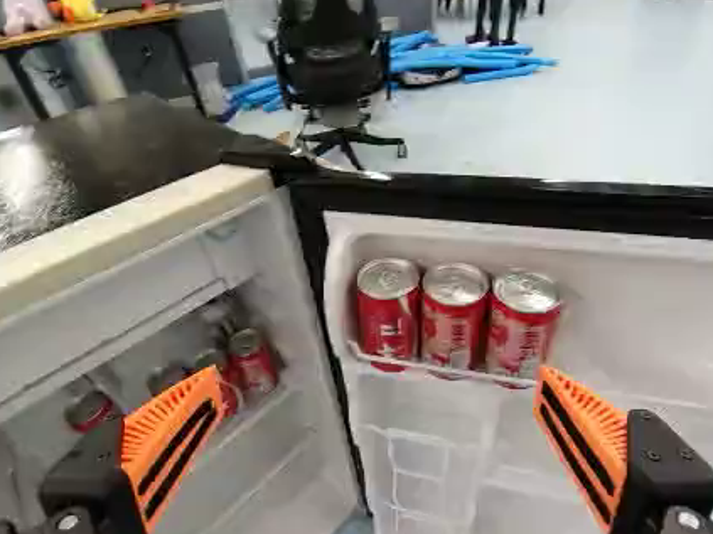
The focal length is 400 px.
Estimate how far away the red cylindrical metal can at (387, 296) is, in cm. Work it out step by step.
Real span ≈ 8.9 cm
Edge pixels: (387, 258), (387, 356)
Span in the image = 356 - 258 = 98 px
Depth = focal length × real span / span in the image = 400 × 8.9 / 98 = 36.3 cm
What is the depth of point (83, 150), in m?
0.418
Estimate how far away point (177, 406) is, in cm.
14.8
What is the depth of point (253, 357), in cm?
59.5
